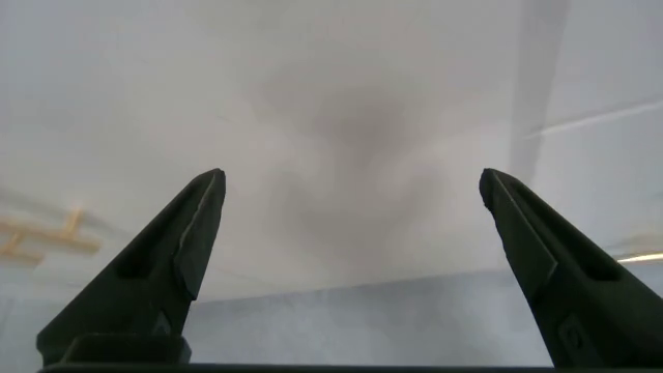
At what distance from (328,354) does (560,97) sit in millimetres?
702

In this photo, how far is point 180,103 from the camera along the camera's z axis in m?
0.166

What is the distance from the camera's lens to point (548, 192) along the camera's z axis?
11.20 inches

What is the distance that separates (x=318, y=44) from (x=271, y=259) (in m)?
0.329

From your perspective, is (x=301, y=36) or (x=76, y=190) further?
(x=76, y=190)

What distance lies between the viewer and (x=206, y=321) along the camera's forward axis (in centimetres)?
88.8

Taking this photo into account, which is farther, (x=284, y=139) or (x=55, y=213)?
(x=55, y=213)

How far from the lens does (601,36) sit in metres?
0.146

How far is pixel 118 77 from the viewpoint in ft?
0.489

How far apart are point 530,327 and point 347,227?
0.484 metres

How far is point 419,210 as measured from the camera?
30.7 cm

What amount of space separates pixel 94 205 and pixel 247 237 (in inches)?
5.36

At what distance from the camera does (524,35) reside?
0.142 m

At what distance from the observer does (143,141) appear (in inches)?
7.56

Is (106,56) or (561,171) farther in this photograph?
(561,171)

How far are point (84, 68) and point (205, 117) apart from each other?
2.12 inches

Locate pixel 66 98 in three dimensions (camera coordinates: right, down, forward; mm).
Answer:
(-125, -41, 159)

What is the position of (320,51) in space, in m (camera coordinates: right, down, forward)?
(-0.005, -0.057, 0.143)

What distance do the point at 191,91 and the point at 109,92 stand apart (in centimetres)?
3.7

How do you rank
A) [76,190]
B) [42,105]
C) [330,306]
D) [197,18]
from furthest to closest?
[330,306]
[76,190]
[42,105]
[197,18]

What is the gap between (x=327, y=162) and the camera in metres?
0.223

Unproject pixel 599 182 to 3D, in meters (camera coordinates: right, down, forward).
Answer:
(0.219, -0.002, 0.275)

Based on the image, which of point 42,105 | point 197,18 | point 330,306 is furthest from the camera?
point 330,306
